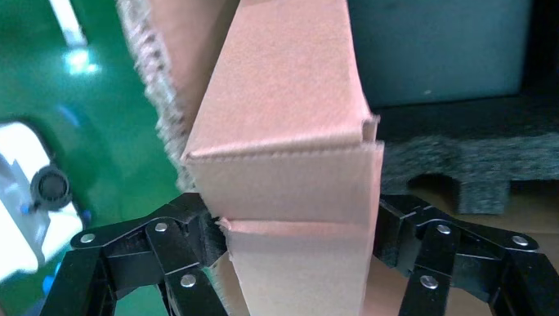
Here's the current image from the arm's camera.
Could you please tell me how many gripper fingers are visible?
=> There are two gripper fingers visible.
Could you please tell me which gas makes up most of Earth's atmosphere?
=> Nitrogen.
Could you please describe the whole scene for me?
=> A black two-fingered gripper is positioned around a piece of folded brown cardboard. To the right there is dark foam packaging with a dark blue-grey object beside it, and to the left a shiny green surface with a white object that has a dark round part.
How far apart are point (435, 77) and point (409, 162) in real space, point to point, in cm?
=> 10.6
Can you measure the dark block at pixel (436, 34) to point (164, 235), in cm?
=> 33.3
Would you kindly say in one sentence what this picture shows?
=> The picture shows a close-up view of a black gripper at a piece of brown cardboard, with dark foam packaging on one side and a green surface on the other.
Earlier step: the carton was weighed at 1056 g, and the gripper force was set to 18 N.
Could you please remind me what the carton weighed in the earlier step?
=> The carton weighed 1056 g.
